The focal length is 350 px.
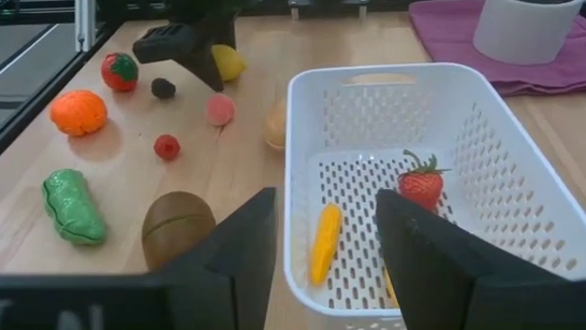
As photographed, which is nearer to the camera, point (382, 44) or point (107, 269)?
point (107, 269)

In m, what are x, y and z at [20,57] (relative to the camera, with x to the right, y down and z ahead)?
(-1.825, -0.720, 2.311)

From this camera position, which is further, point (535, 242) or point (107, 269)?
point (107, 269)

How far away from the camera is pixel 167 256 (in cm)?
23.3

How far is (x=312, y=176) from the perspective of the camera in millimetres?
317

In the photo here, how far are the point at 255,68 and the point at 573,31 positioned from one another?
0.43 m

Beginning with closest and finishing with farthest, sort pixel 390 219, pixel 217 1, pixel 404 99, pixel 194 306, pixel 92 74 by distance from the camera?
1. pixel 194 306
2. pixel 390 219
3. pixel 404 99
4. pixel 217 1
5. pixel 92 74

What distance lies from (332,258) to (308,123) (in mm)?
117

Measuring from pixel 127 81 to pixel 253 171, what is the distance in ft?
0.72

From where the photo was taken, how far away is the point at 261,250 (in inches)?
3.18

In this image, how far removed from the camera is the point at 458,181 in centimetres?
29.7

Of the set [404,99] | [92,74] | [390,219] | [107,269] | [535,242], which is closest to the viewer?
[390,219]

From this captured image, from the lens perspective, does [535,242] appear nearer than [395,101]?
Yes

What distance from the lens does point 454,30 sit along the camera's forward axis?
48.7 centimetres

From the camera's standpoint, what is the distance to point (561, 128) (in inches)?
13.65

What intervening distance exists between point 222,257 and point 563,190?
0.684 ft

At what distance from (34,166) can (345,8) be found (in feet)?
1.55

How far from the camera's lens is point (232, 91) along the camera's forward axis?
427 mm

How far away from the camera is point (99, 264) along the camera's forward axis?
10.72 inches

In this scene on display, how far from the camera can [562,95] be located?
38.3 centimetres

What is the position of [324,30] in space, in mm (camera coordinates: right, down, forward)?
(49, -207, 532)

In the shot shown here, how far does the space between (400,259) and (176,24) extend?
0.34 metres

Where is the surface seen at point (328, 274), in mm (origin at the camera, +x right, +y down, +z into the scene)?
(26, 78, 251)
